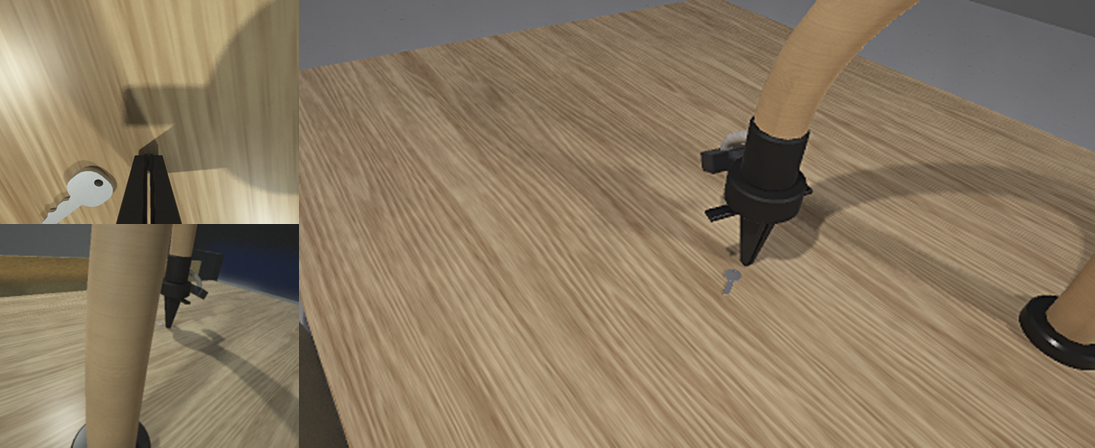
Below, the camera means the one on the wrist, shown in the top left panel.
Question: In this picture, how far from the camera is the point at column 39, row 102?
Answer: 10.3 centimeters.

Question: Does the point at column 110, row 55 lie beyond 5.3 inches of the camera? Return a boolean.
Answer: False

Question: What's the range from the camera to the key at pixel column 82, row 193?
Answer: 11.9 centimeters.

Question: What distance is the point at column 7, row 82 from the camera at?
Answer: 10.0 centimeters.

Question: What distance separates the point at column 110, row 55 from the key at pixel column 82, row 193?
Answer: 6.3 centimeters.

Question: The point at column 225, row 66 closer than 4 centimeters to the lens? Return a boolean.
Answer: False

